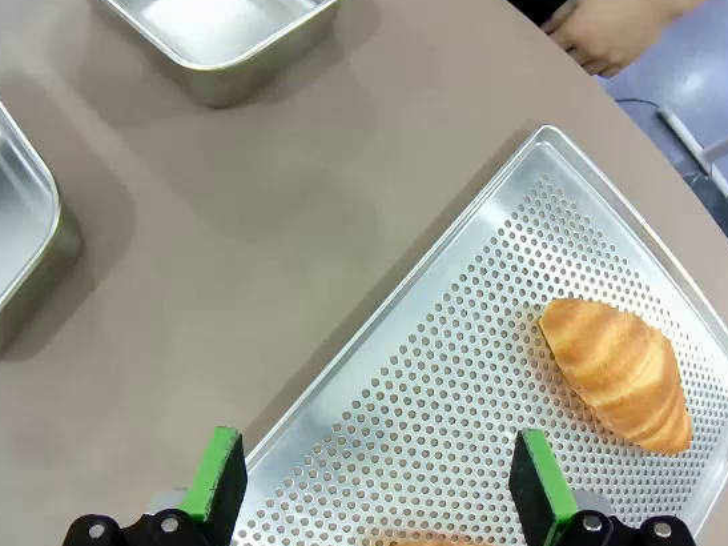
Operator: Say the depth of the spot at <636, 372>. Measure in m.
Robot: 0.242 m.
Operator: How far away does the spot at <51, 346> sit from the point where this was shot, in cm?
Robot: Its depth is about 23.7 cm.
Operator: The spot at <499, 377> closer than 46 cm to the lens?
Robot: Yes.
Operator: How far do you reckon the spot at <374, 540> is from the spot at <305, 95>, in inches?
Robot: I get 10.6 in.
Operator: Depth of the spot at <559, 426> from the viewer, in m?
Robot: 0.277 m from the camera.
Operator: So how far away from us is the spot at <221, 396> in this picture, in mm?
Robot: That's 249 mm.
